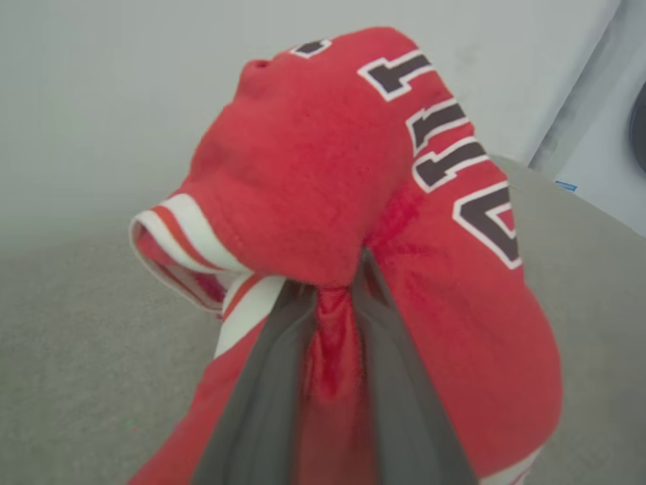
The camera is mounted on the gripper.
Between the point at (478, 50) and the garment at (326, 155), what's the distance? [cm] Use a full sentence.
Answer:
The distance of the point at (478, 50) from the garment at (326, 155) is about 66.1 cm.
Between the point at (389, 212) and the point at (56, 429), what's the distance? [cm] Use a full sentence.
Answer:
The distance of the point at (389, 212) from the point at (56, 429) is about 21.4 cm.
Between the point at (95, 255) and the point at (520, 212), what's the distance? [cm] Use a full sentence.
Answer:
The distance of the point at (95, 255) from the point at (520, 212) is about 46.9 cm.
